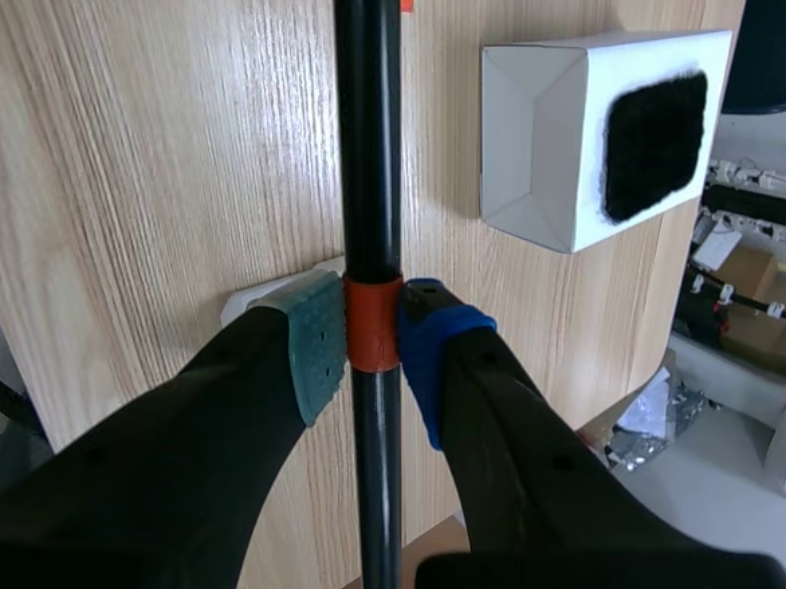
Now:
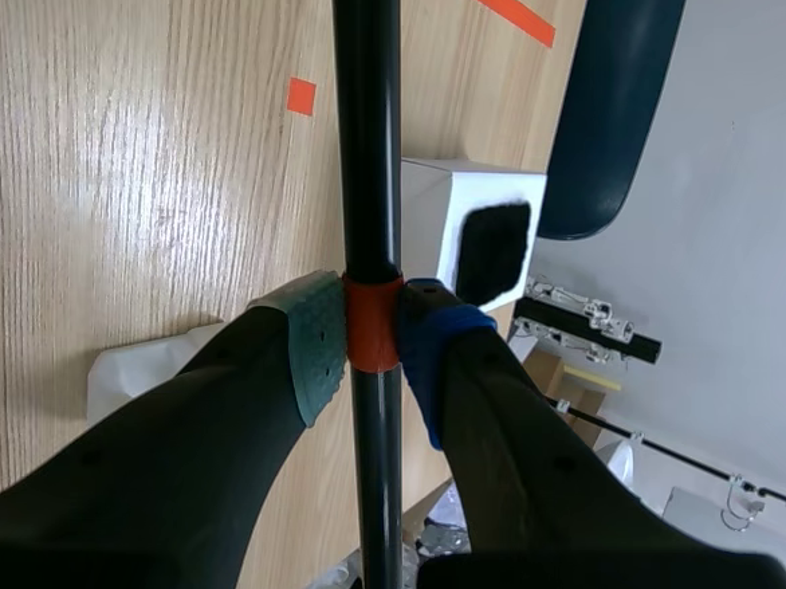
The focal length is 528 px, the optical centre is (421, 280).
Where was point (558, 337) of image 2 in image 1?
[769, 230]
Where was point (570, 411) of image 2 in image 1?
[785, 315]
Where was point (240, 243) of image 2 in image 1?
hidden
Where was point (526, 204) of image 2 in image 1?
[700, 75]
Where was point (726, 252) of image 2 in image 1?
out of view
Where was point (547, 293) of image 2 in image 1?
[754, 179]
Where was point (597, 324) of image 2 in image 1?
out of view
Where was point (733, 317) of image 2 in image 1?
out of view
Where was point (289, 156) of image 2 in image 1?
hidden
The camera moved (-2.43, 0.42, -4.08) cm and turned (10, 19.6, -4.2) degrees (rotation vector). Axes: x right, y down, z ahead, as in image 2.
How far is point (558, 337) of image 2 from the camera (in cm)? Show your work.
Same point in image 1: (769, 230)
Lens distortion: small
Corrected for the turn = (769, 230) rotated by (-10, -19.6, 4.2) degrees = (550, 340)
Shift in x = 550 - 558 = -8 px, too small to triangulate
Depth ≈ 195.8 cm
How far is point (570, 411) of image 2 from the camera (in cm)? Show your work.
Same point in image 1: (785, 315)
Lens distortion: small
Corrected for the turn = (785, 315) rotated by (-10, -19.6, 4.2) degrees = (562, 415)
Shift in x = 562 - 570 = -8 px, too small to triangulate
Depth ≈ 175.3 cm
